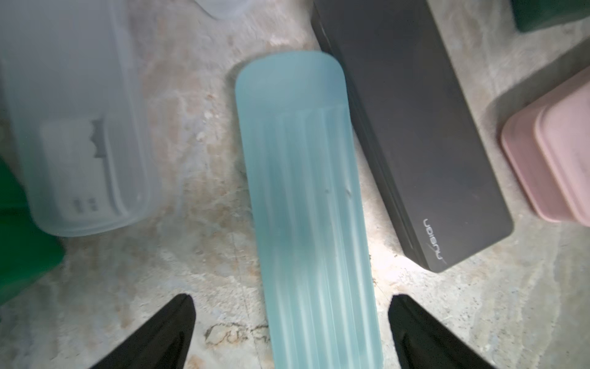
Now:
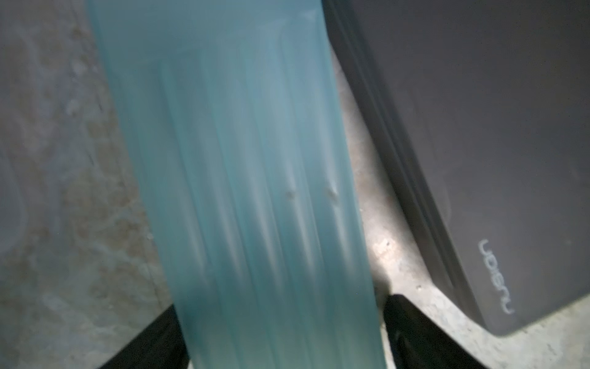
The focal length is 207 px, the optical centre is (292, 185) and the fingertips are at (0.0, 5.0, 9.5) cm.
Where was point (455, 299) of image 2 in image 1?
[414, 256]
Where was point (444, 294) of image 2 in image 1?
[409, 259]
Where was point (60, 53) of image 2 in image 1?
[199, 106]
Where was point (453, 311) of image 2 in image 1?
[416, 272]
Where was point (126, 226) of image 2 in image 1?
[222, 208]
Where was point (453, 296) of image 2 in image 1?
[413, 254]
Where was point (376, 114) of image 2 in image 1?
[373, 153]
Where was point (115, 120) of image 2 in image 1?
[225, 145]
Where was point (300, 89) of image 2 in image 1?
[337, 139]
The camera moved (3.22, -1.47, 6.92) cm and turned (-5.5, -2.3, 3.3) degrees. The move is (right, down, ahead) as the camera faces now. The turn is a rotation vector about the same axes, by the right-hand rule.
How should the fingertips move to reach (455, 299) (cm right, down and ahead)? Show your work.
Match in image 1: (414, 256)
Lens distortion: small
Without the rotation = (414, 256) rotated by (5.5, 2.3, -3.3) degrees = (425, 229)
Disparity in y = 229 - 299 = -70 px
Pixels from centre = 229 - 185 = 44 px
Depth = (focal length · move down - pixels from centre · move ahead) / disparity = (207 · (-1.47) - 44 · 6.92) / (-70) = (-304.29 - 304.48) / (-70) = -608.77 / (-70) = 8.7 cm
Right of the camera ≈ 6.9 cm
Down from the camera ≈ 4.5 cm
From the fingertips = (right, down, depth) - fingertips = (6.9, 4.5, 8.7) - (0.0, 5.0, 9.5) = (6.9, -0.5, -0.8) cm
If I closed now, would that point be between the fingertips? no
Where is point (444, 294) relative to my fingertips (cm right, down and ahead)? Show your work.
Match in image 1: (409, 259)
Lens distortion: small
Without the rotation = (409, 259) rotated by (5.5, 2.3, -3.3) degrees = (420, 232)
Disparity in y = 232 - 294 = -62 px
Pixels from centre = 232 - 185 = 47 px
Depth = (focal length · move down - pixels from centre · move ahead) / disparity = (207 · (-1.47) - 47 · 6.92) / (-62) = (-304.29 - 325.24) / (-62) = -629.53 / (-62) = 10.2 cm
Right of the camera ≈ 7.6 cm
Down from the camera ≈ 5.0 cm
From the fingertips = (right, down, depth) - fingertips = (7.6, 5.0, 10.2) - (0.0, 5.0, 9.5) = (7.6, 0.0, 0.7) cm
If I closed now, would that point be between the fingertips? no
